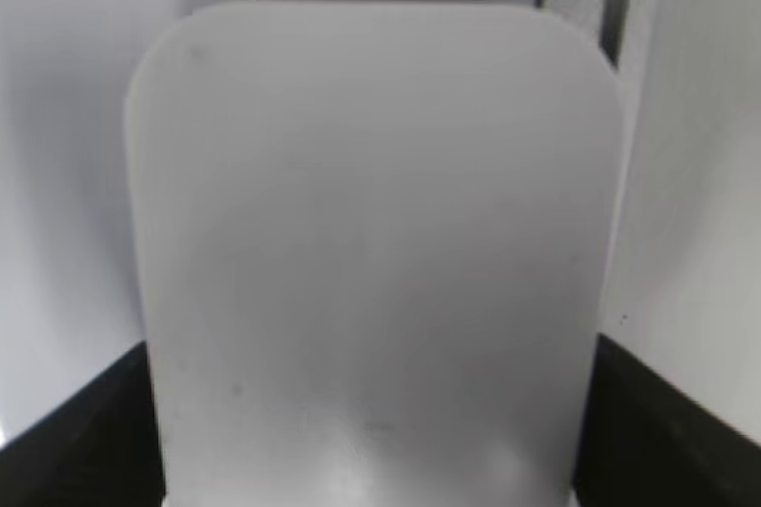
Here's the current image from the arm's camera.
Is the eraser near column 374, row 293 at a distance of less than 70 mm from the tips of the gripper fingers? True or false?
True.
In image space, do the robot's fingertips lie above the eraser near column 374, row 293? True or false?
False.
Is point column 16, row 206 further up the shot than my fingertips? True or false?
True.
